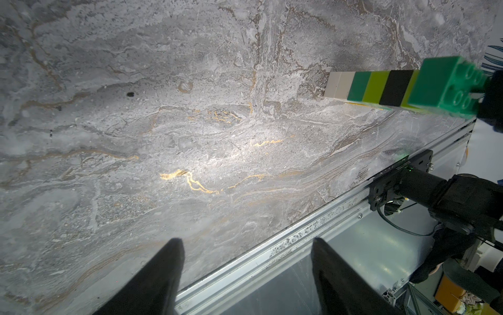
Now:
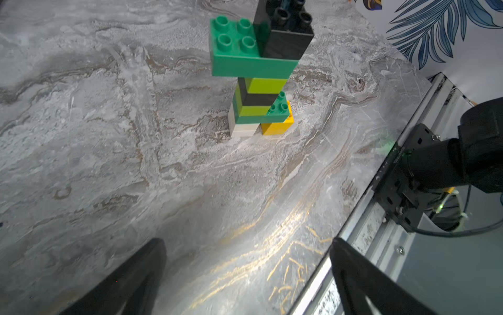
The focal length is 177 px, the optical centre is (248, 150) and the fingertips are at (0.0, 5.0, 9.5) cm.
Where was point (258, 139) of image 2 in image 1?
[339, 110]
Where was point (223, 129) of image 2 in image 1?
[322, 86]
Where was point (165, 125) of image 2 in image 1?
[283, 56]
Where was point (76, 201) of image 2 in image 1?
[195, 100]
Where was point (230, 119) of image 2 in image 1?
[330, 79]
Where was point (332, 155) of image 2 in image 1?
[371, 147]
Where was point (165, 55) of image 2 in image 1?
out of view
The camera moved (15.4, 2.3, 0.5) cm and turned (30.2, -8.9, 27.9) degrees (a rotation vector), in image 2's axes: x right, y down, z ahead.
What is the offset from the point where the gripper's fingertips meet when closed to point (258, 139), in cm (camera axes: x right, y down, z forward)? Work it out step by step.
Same point in image 1: (339, 110)
Lens distortion: small
Corrected for the turn = (339, 110) rotated by (-30.2, 8.9, -27.9) degrees = (362, 155)
Parallax in x = 362 − 258 = 104 px
Pixels from centre = 362 − 248 = 114 px
Depth = (focal length × move right − pixels from centre × move ahead) ÷ parallax = (177 × 15.4 − 114 × 0.5) ÷ 104 = (2725.8 − 57) ÷ 104 = 2668.8 ÷ 104 = 25.7 cm
Right of the camera ≈ 1.5 cm
Down from the camera ≈ -1.4 cm
Offset = (right, down, depth) − fingertips = (1.5, -1.4, 25.7) − (0.0, 5.0, 9.5) = (1.5, -6.4, 16.2) cm
Between the fingers? no
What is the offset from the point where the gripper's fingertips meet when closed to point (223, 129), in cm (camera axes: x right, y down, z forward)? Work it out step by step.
Same point in image 1: (322, 86)
Lens distortion: small
Corrected for the turn = (322, 86) rotated by (-30.2, 8.9, -27.9) degrees = (331, 145)
Parallax in x = 331 − 223 = 108 px
Pixels from centre = 331 − 248 = 83 px
Depth = (focal length × move right − pixels from centre × move ahead) ÷ parallax = (177 × 15.4 − 83 × 0.5) ÷ 108 = (2725.8 − 41.5) ÷ 108 = 2684.3 ÷ 108 = 24.9 cm
Right of the camera ≈ -3.5 cm
Down from the camera ≈ -2.7 cm
Offset = (right, down, depth) − fingertips = (-3.5, -2.7, 24.9) − (0.0, 5.0, 9.5) = (-3.5, -7.7, 15.4) cm
Between the fingers? no
